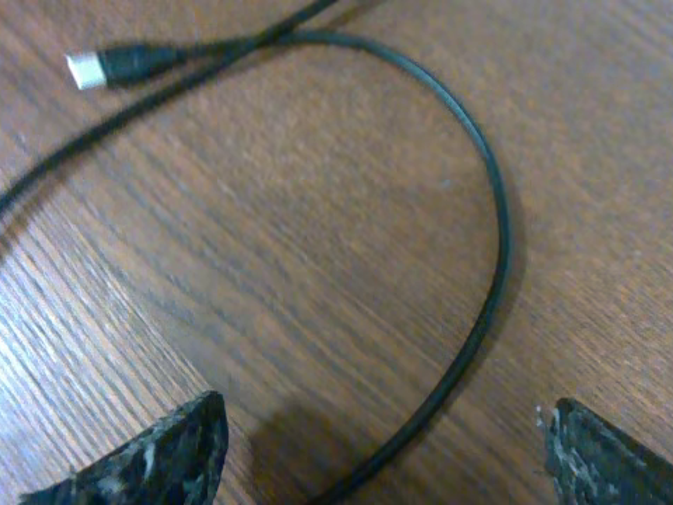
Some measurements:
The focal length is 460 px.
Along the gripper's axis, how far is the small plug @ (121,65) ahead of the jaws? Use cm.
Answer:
The small plug @ (121,65) is 7.2 cm ahead.
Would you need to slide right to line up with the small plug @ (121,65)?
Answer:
Nope.
